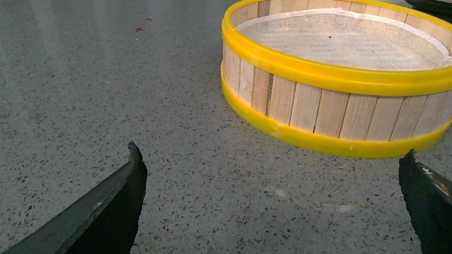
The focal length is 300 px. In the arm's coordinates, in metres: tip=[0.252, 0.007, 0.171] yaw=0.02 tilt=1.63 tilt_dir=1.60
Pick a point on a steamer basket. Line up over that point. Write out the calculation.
Steamer basket: pixel (333, 109)
Going straight down, the gripper lands: below the image
Error right in the image ≈ 0.052 m
Error up in the image ≈ 0.095 m
Image right, in the arm's axes = (cos(yaw), sin(yaw)) = (cos(0.02), sin(0.02)) = (1.000, 0.020)
Image up, in the arm's axes = (-sin(yaw), cos(yaw)) = (-0.020, 1.000)
Move = error right × image right + error up × image up = 0.052 × (1.000, 0.020) + 0.095 × (-0.020, 1.000) = (0.050, 0.096) m
Goal = tip + move = (0.252, 0.007) + (0.050, 0.096) = (0.302, 0.103) m
Distance to move = √(0.050² + 0.096²) = 0.108 m
Lined up to begin with (within 0.02 m)? 0.108 ≥ 0.02, so no
